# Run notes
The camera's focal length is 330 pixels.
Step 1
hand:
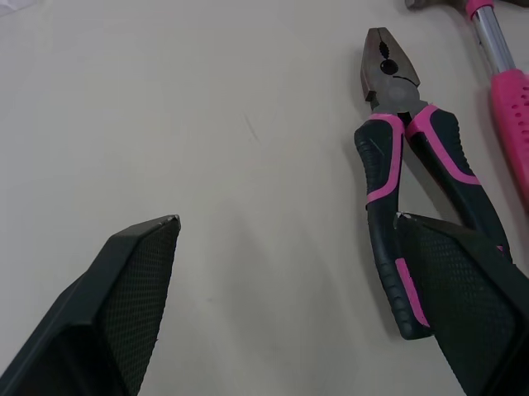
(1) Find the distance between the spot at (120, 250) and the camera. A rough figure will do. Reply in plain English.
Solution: It's about 7 cm away.
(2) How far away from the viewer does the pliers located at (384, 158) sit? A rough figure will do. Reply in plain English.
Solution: Roughly 15 cm.
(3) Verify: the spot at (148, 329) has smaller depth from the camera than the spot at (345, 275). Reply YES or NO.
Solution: YES.
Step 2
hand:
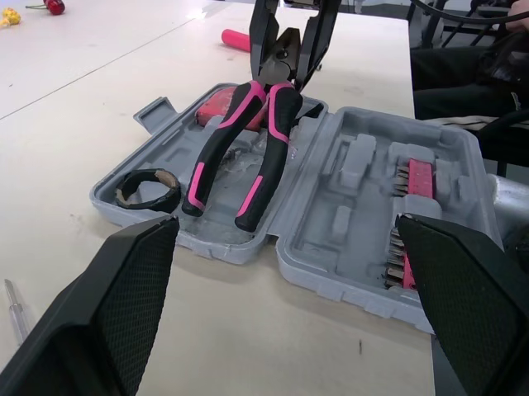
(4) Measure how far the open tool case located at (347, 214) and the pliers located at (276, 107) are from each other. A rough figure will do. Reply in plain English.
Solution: It's about 9 cm.
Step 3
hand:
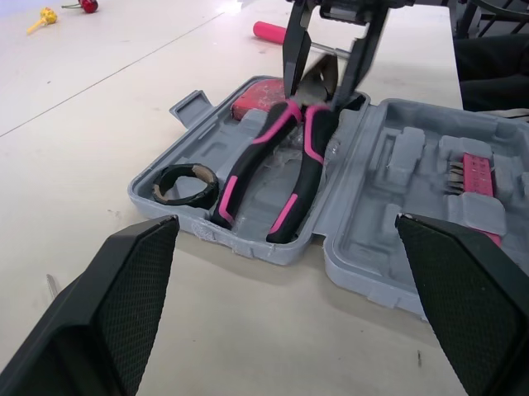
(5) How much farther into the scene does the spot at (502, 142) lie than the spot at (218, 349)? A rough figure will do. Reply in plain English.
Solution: Just about 10 cm.
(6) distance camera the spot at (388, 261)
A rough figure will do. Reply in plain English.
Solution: About 18 cm.
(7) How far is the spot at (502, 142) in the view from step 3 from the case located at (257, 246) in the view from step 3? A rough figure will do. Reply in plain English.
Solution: Around 23 cm.
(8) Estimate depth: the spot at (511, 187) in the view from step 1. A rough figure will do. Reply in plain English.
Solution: Approximately 16 cm.
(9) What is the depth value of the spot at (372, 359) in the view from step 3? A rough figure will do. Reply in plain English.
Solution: Roughly 15 cm.
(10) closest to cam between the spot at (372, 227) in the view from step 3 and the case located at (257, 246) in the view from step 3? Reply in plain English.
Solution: The case located at (257, 246) in the view from step 3 is nearer.
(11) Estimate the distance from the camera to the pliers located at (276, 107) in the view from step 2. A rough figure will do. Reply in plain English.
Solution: 20 cm.
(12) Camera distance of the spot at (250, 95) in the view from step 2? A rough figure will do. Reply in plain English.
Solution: I'd say 21 cm.
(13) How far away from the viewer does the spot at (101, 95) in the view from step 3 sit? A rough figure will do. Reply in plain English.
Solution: Estimated at 37 cm.
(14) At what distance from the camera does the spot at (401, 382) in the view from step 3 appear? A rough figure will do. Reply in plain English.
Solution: 14 cm, roughly.
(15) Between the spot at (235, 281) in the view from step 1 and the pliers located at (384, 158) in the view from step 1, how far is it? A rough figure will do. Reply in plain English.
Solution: Around 9 cm.
